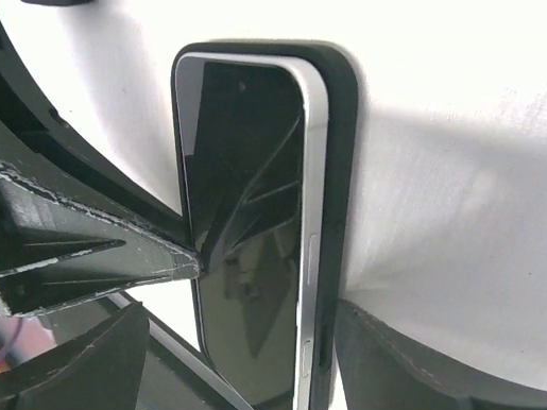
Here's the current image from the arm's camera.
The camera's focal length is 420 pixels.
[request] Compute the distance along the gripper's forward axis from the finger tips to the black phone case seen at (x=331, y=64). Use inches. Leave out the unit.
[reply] 1.2
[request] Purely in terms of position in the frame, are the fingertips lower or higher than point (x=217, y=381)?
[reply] higher
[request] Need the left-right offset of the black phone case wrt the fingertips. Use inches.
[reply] right: 1.0
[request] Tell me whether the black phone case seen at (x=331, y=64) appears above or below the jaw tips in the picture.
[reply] above
